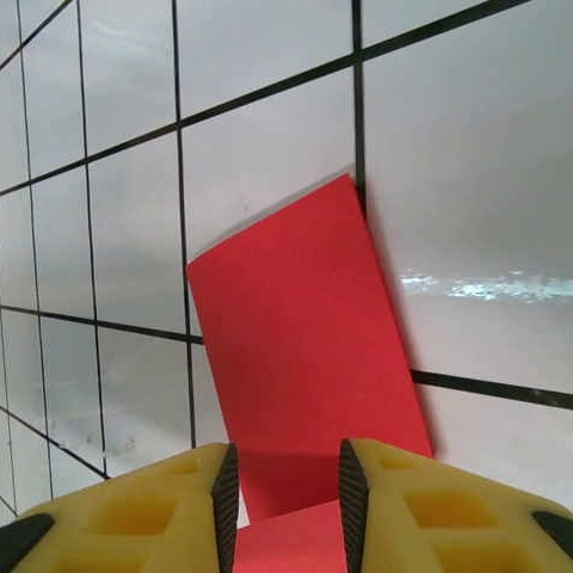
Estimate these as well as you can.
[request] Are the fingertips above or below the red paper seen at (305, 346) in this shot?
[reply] below
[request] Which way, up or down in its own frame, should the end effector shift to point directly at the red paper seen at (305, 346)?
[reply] down
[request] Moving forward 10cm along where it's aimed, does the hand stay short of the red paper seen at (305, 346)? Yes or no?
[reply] no
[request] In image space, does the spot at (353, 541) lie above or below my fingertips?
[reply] below
